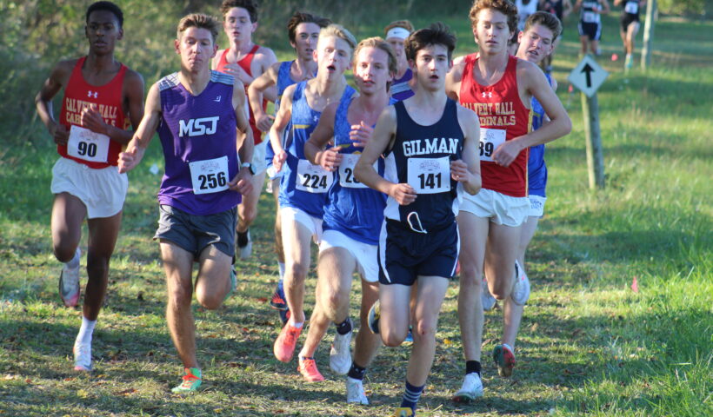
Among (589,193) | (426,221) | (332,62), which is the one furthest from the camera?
(589,193)

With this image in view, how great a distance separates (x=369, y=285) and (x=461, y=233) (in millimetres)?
736

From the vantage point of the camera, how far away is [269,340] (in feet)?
46.5

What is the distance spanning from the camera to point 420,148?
34.1 feet

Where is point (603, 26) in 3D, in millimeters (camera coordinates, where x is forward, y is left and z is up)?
(72812, -9080, 6686)

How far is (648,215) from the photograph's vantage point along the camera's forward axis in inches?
873

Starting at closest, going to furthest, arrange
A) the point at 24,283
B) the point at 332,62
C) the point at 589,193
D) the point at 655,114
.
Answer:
1. the point at 332,62
2. the point at 24,283
3. the point at 589,193
4. the point at 655,114

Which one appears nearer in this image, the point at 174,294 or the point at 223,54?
the point at 174,294

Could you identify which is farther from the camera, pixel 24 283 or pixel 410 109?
pixel 24 283

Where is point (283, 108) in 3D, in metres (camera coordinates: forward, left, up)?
(13.36, 0.49, 0.68)

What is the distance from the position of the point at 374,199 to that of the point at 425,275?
1.17 metres

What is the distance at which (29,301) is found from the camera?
49.1 feet

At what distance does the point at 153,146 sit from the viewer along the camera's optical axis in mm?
30453

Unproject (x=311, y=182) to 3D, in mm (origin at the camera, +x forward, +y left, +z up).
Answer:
(12687, 286, 164)

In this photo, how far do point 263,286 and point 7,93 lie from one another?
10.8 metres

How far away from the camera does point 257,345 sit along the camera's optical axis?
13883 millimetres

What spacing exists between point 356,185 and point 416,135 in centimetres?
113

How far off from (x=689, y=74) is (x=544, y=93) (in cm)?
3439

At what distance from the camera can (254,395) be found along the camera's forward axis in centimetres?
1168

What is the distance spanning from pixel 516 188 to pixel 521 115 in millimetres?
487

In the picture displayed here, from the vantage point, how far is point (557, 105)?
11906 mm

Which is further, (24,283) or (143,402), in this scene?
(24,283)

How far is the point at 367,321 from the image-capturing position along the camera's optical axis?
11.2 meters
